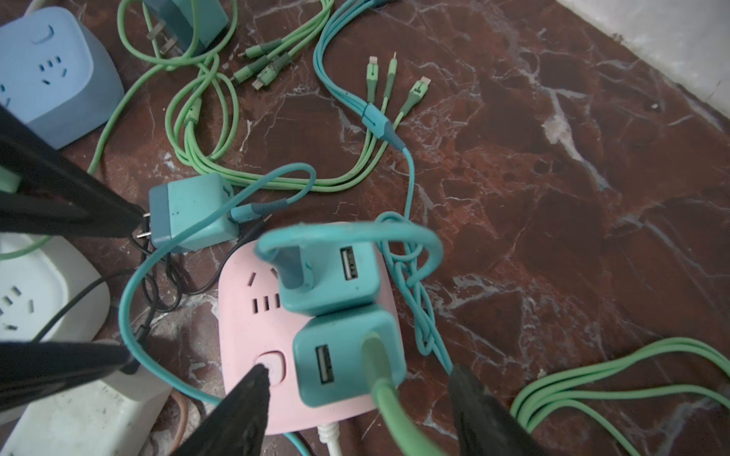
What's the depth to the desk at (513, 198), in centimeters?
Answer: 18.8 centimeters
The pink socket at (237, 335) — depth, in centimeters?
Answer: 14.1 centimeters
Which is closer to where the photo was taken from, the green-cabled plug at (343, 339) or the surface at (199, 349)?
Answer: the green-cabled plug at (343, 339)
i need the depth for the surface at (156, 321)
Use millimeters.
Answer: 174 millimeters
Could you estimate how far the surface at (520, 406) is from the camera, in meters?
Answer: 0.153 meters
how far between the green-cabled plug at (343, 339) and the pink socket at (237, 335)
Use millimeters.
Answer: 77 millimeters
